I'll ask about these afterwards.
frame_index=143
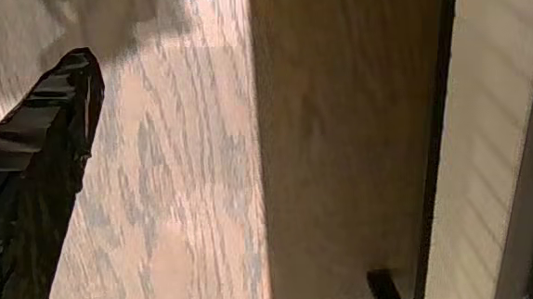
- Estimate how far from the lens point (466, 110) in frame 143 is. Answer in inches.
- Maybe 11.2 inches.
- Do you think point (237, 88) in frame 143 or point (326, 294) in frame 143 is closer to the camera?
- I'd say point (237, 88) in frame 143.
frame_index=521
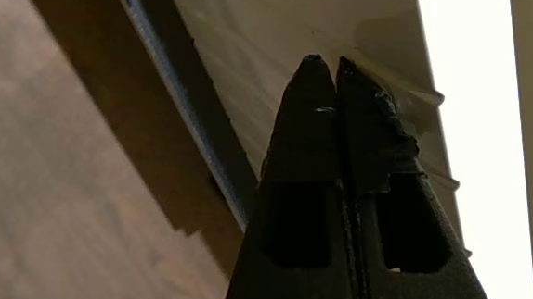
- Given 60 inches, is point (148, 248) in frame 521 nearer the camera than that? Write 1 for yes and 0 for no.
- 1
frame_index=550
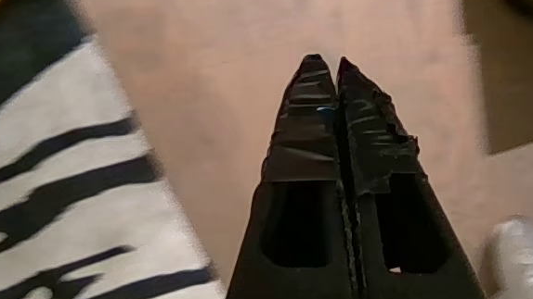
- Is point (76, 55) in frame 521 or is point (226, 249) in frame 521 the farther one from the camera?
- Point (226, 249) in frame 521, I'd say.
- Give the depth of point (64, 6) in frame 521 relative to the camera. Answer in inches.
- 18.8 inches, roughly.
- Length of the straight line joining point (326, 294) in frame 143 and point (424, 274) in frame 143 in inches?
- Approximately 6.9 inches.
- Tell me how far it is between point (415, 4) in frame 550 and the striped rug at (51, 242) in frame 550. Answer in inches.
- Around 20.6 inches.
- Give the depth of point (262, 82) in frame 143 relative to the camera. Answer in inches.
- Around 16.5 inches.
